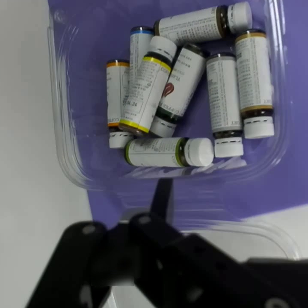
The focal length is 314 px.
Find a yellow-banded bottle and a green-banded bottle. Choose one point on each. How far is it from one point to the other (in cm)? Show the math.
Yellow-banded bottle: at (147, 92), depth ≈ 24.3 cm
Green-banded bottle: at (155, 152), depth ≈ 25.2 cm
Gap across the image ≈ 4.7 cm
Depth gap = 25.2 − 24.3 = 0.9 cm
Total distance = √(gap across the image² + depth gap²) = √(4.7² + 0.9²) = 4.8 cm
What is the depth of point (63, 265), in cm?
9.1
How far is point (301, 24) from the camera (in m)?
0.24
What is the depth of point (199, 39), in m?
0.25
